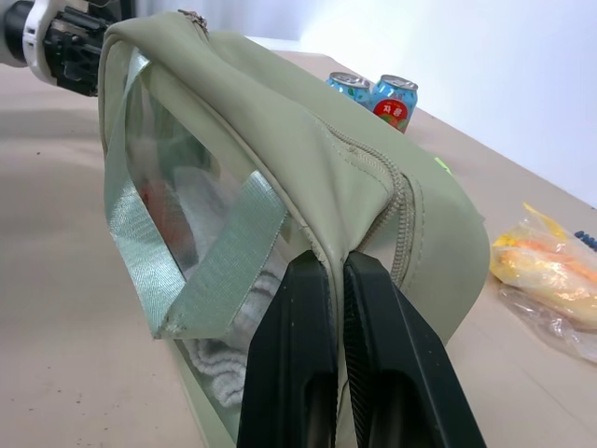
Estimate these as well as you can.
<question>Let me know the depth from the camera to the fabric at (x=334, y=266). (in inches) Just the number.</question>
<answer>3.4</answer>
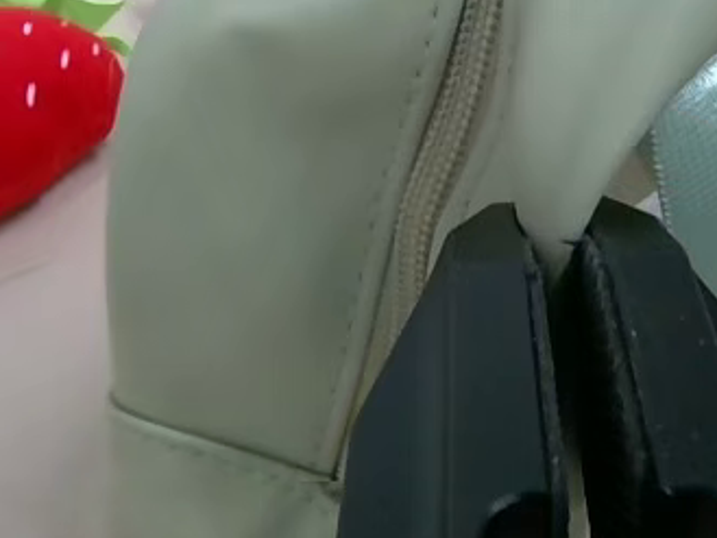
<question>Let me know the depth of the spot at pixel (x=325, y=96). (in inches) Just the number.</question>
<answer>4.4</answer>
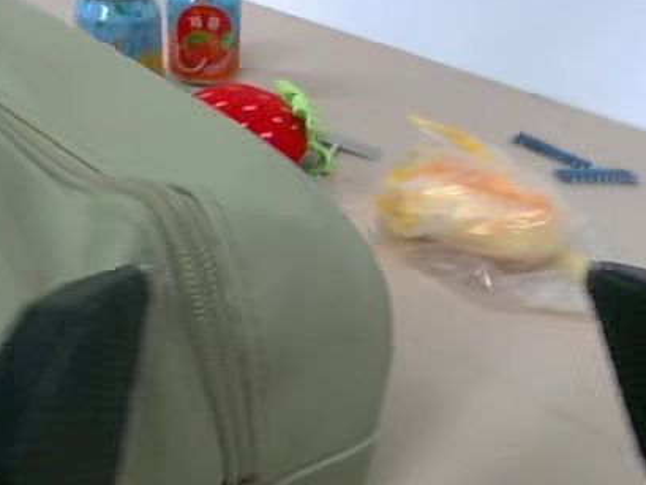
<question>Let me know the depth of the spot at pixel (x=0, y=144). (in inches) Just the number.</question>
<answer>5.1</answer>
